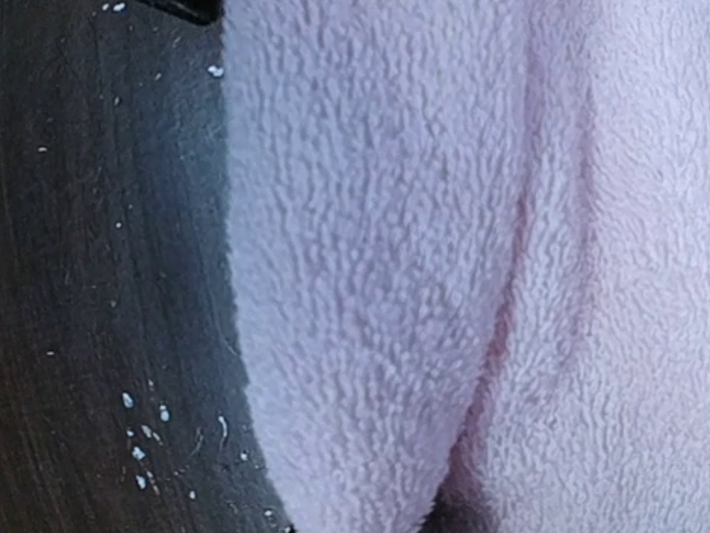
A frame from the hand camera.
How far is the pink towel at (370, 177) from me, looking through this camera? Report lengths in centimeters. It's roughly 6.0 centimeters from the lens.
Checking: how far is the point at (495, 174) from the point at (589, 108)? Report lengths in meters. I get 0.024 meters.
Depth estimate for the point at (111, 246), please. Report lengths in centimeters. About 12.8 centimeters from the camera.
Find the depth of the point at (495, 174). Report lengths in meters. Around 0.064 meters.
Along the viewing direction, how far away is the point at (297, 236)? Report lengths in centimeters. Around 6.1 centimeters.
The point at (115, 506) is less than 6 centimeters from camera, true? No.
